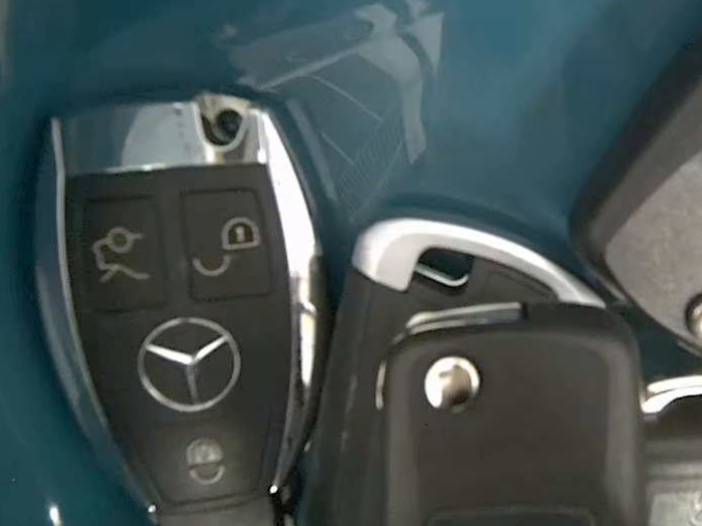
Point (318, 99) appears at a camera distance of 10 cm.
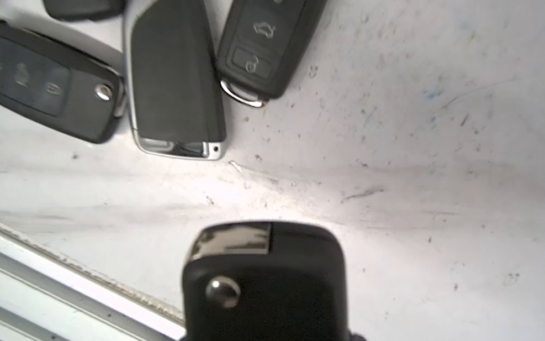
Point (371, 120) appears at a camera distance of 17 cm.
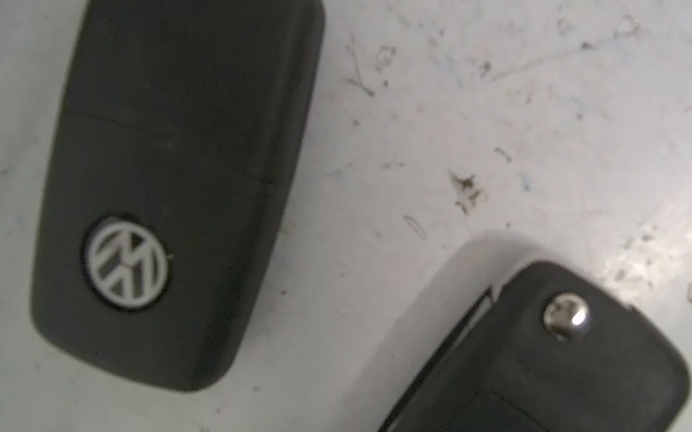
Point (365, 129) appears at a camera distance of 8 cm.
